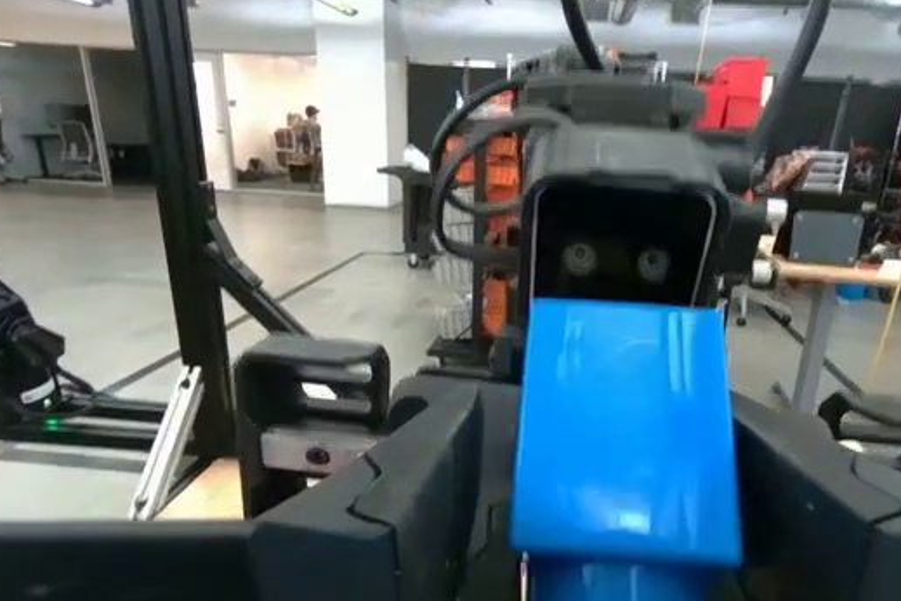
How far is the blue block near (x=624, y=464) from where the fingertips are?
2.8 cm
